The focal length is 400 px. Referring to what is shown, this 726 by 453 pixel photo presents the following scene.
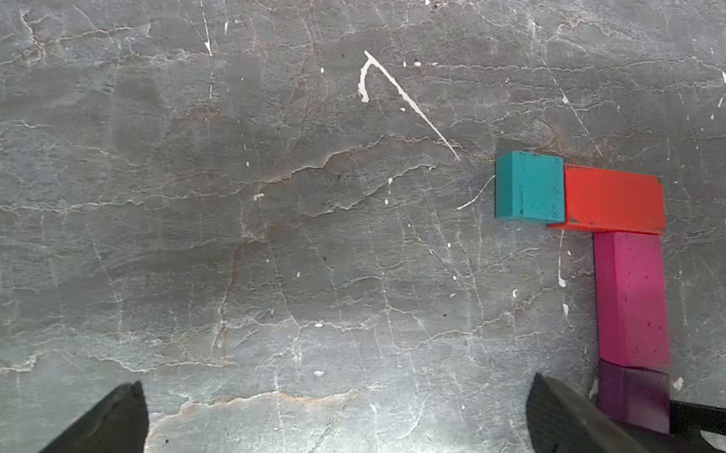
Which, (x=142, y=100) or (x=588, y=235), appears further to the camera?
(x=588, y=235)

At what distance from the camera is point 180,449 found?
162 mm

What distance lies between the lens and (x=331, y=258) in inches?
7.24

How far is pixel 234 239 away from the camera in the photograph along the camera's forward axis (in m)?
0.172

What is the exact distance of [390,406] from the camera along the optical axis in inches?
7.39

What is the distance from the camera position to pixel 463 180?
0.673ft

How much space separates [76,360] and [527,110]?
0.779 ft

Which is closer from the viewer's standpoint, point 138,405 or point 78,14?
point 138,405

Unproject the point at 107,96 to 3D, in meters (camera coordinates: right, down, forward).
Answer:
(-0.110, -0.053, 0.160)

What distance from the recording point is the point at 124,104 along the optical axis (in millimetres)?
162

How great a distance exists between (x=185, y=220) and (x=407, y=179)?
0.342 ft

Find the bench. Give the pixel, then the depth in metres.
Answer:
(201,152), 0.170 metres

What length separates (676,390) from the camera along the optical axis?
23.3 cm

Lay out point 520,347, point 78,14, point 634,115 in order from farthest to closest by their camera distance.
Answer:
1. point 634,115
2. point 520,347
3. point 78,14

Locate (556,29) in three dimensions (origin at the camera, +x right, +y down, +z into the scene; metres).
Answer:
(0.111, -0.108, 0.229)

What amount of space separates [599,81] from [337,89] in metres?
0.157

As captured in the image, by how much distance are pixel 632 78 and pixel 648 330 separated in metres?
0.135

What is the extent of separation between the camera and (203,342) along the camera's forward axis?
0.167 m
